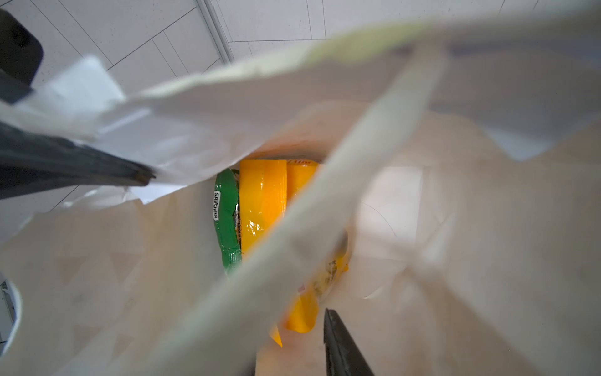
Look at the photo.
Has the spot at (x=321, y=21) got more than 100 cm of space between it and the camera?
No.

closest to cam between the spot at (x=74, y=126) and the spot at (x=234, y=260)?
The spot at (x=74, y=126).

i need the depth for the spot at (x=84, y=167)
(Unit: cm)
6.9 cm.

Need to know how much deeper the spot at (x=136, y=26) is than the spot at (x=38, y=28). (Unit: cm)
10.3 cm.

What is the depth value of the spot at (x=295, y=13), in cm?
47.0 cm.

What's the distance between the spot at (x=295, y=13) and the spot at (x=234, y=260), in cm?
52.8 cm.

